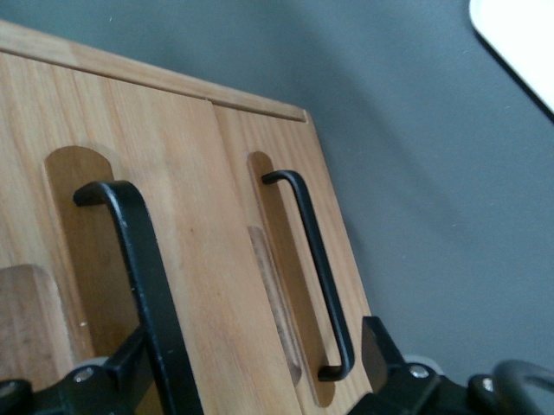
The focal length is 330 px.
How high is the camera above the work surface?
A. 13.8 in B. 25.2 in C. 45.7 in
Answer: A. 13.8 in
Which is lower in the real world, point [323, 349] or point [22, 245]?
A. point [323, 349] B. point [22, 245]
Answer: A. point [323, 349]
